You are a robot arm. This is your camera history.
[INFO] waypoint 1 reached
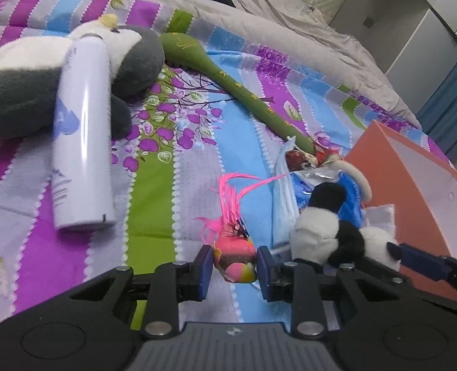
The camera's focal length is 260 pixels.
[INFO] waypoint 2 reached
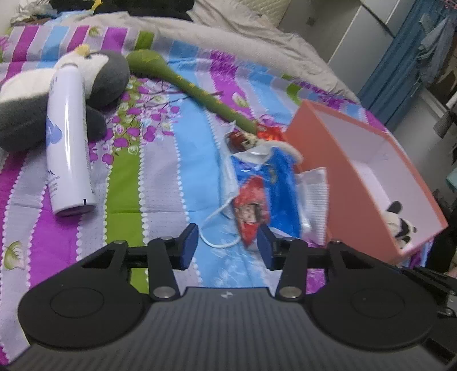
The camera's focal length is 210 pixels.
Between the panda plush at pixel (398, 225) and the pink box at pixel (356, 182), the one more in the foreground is the pink box.
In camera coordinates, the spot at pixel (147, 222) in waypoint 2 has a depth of 9.5 inches.
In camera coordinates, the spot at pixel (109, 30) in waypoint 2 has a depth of 16.2 inches.
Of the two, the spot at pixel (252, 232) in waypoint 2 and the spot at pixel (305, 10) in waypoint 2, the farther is the spot at pixel (305, 10) in waypoint 2.
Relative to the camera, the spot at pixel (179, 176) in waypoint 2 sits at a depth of 11.7 inches.
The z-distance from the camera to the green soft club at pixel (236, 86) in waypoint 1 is 17.0 inches.
